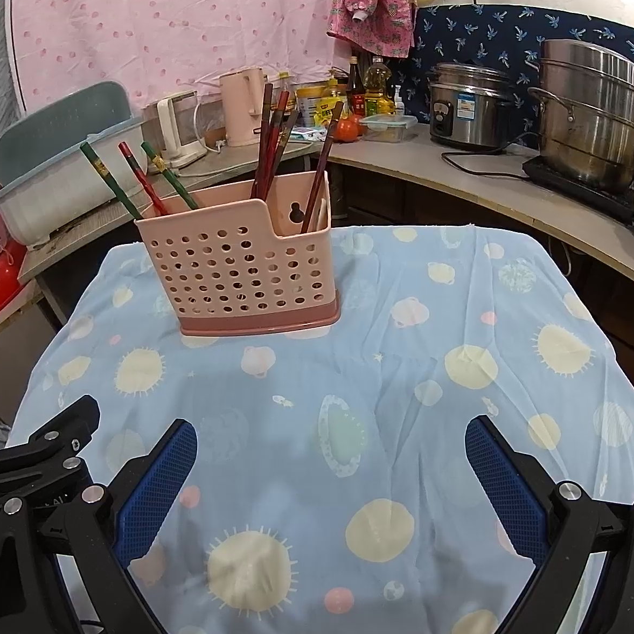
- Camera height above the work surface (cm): 24
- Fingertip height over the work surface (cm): 12
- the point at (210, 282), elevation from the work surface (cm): 6
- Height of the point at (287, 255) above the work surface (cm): 8
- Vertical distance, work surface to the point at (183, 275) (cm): 7
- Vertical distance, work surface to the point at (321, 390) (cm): 0
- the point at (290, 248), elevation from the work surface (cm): 9
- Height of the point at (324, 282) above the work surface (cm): 4
